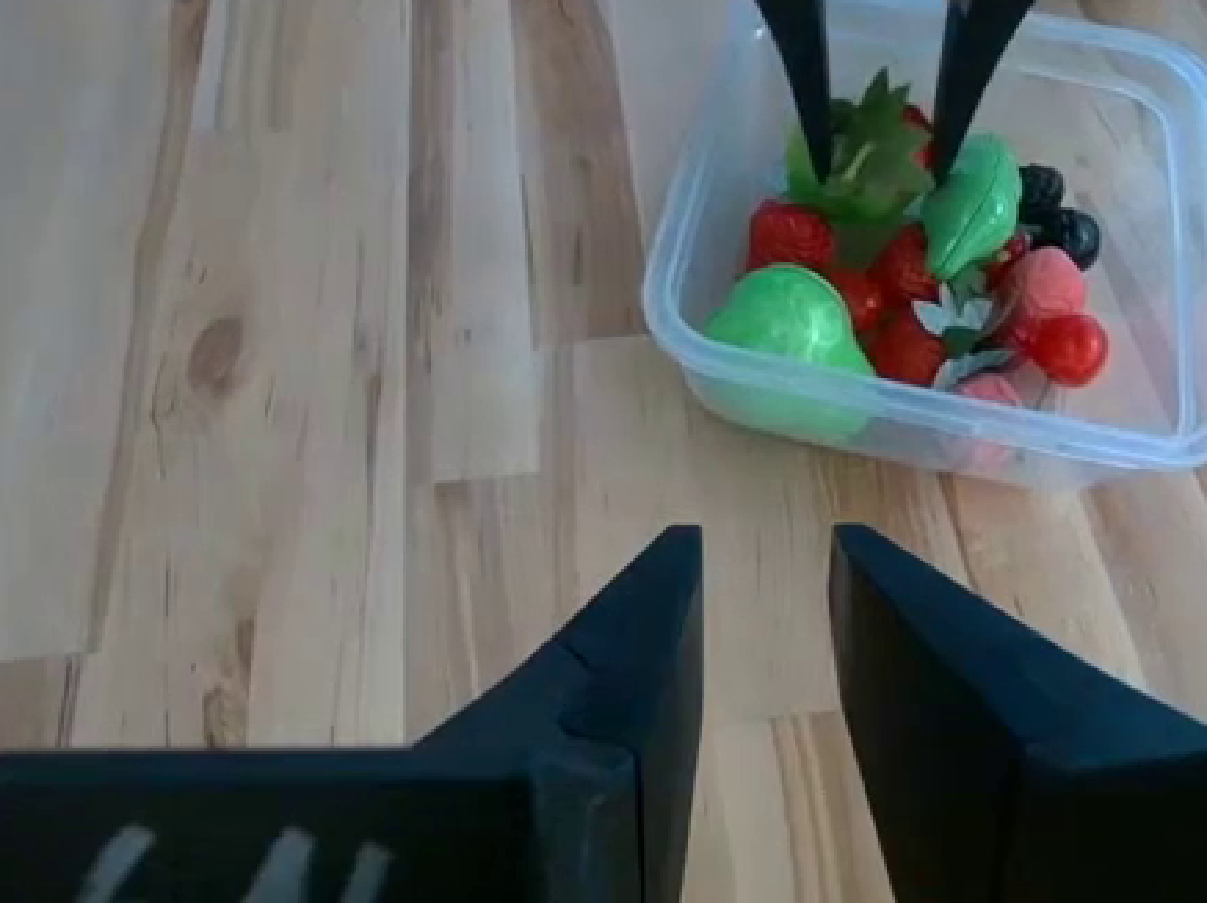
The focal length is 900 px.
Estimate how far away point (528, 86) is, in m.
0.37
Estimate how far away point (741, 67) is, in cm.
31.5
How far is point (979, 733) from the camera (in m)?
0.06
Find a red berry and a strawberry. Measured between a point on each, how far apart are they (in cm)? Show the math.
Red berry: pixel (1067, 349), depth ≈ 30.6 cm
Strawberry: pixel (791, 230), depth ≈ 30.9 cm
Gap in the image plane ≈ 10.2 cm
Depth gap = 30.9 − 30.6 = 0.3 cm
Total distance = √(gap in the image plane² + depth gap²) = √(10.2² + 0.3²) = 10.2 cm
